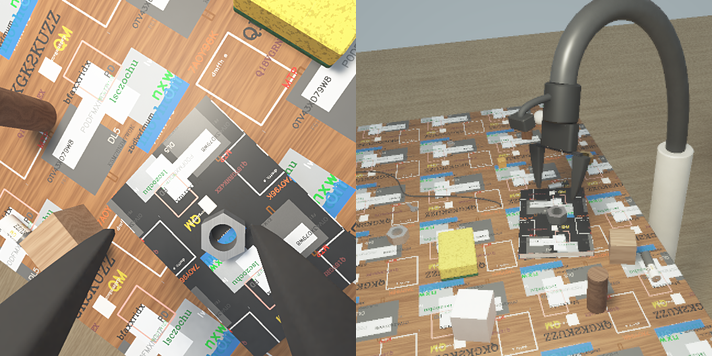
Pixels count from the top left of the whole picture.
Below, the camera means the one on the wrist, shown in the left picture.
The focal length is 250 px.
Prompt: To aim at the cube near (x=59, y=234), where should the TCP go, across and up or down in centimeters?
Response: 11.8 to the left, 4.6 down

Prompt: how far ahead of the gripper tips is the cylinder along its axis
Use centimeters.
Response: 9.1

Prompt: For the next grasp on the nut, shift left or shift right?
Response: right

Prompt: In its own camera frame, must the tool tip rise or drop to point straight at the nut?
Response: down

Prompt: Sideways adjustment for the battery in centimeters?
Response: 19.1 to the left

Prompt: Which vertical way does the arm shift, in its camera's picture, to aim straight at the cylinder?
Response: up

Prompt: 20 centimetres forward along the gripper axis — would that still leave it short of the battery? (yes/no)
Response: no

